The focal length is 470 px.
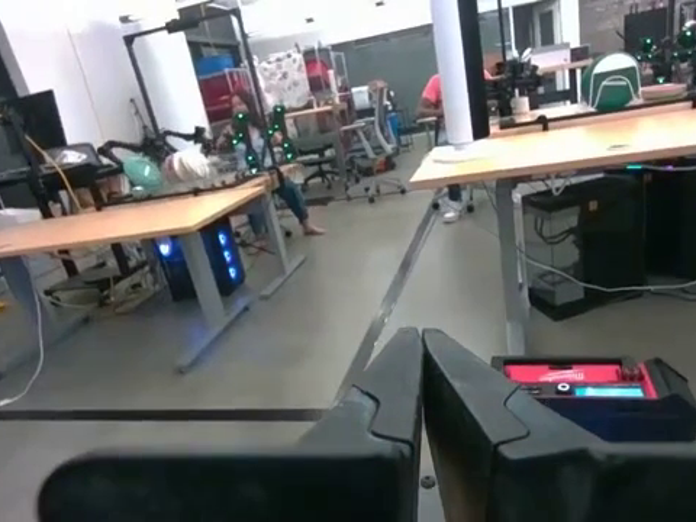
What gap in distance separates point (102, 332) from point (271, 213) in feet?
4.081

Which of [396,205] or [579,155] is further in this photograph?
[396,205]

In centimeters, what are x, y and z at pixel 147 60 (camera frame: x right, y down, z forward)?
(-155.0, -155.7, 373.7)

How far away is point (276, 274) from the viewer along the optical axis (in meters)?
3.212

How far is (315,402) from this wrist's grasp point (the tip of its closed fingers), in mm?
1794

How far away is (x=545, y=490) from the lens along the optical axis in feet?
0.147

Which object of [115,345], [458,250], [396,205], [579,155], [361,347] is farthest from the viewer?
[396,205]

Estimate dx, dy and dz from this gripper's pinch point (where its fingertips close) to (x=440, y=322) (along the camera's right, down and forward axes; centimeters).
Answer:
(41.8, 26.9, 207.8)

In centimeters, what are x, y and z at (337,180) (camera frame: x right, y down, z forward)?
(-10.6, -84.8, 499.0)

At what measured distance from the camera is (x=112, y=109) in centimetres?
441.0

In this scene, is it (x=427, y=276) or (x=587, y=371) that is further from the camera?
(x=427, y=276)

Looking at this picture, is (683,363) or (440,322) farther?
(440,322)

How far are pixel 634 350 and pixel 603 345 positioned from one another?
10.6 cm

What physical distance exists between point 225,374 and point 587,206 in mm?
1734

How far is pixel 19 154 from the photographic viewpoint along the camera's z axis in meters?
3.099

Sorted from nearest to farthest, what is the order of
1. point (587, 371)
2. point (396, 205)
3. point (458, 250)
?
point (587, 371) → point (458, 250) → point (396, 205)

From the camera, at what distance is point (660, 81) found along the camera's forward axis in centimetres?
227.5

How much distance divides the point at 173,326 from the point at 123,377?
19.23 inches

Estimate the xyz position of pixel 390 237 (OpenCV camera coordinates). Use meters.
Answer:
(0.326, -0.179, 3.524)

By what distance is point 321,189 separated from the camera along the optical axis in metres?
5.024

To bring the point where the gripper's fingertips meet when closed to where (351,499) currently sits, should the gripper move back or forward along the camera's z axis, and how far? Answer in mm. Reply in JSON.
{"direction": "back", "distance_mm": 73}

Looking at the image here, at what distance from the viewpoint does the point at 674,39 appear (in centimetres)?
215.4

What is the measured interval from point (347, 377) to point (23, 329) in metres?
2.474

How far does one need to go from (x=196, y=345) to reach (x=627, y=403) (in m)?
2.035

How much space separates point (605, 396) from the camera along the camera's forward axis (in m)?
0.952

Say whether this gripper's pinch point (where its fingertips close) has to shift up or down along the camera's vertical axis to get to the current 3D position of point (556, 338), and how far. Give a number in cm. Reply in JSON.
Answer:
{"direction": "down", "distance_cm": 29.6}

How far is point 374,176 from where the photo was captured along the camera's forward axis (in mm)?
4914
